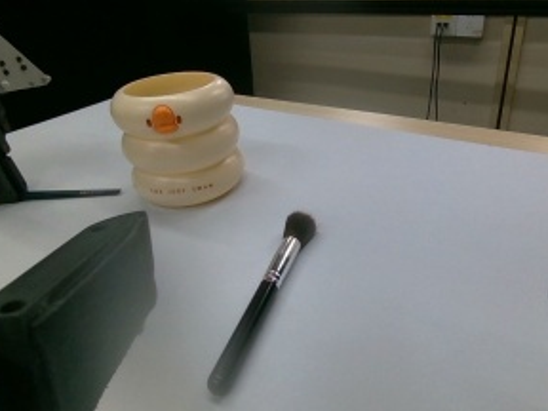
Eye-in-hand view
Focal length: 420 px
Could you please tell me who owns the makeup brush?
I'm sorry, but I can't tell who owns the brush from this photo.
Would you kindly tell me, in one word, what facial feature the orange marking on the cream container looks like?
Beak
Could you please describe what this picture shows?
A makeup brush with a black handle lies on a white tabletop near a cream-coloured, ringed container with an orange beak on it, with dark gripper parts visible at the left edge.
In this picture, how far from the camera is the cup at 177,136?
0.332 metres
